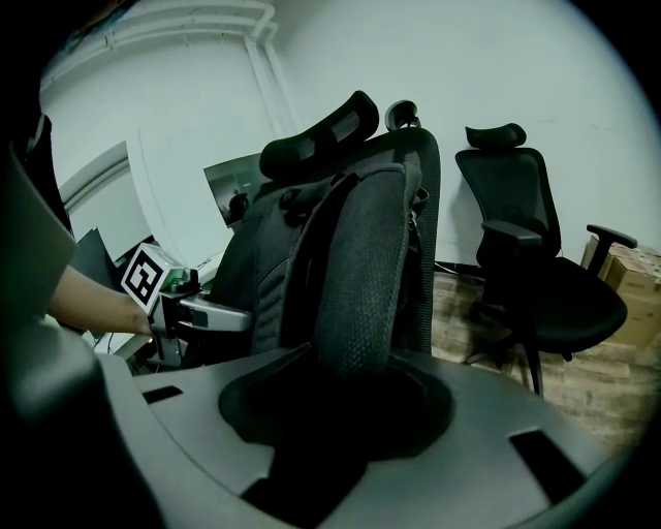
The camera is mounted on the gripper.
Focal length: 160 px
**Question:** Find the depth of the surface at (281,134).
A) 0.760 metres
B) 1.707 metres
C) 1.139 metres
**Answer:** C

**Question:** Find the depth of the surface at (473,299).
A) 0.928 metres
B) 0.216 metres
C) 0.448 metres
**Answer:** A

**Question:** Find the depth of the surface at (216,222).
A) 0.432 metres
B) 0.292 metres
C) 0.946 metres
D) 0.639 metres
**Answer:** C

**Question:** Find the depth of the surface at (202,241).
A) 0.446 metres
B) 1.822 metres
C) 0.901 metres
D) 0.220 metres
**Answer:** C

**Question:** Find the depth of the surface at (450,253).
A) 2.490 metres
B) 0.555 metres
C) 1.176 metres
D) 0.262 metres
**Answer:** C

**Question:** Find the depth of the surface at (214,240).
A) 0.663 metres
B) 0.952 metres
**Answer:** B

